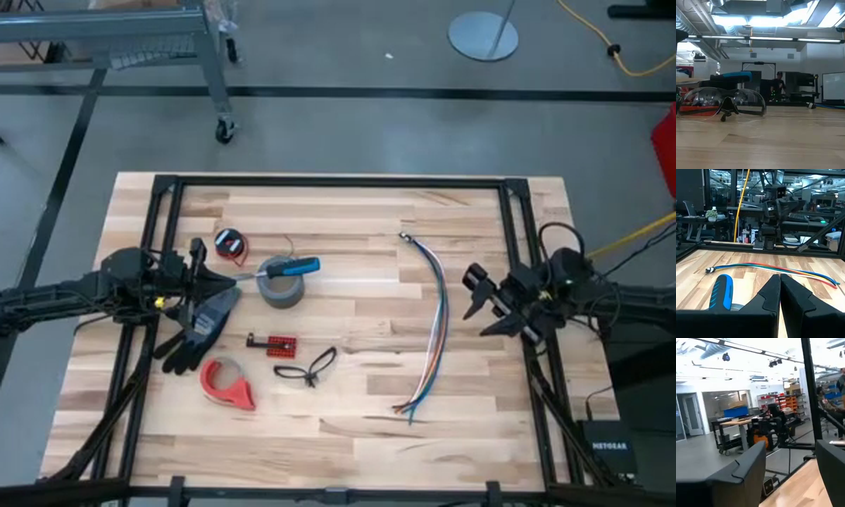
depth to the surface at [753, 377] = 5.37m
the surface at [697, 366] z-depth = 5.29m
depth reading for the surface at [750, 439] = 3.47m
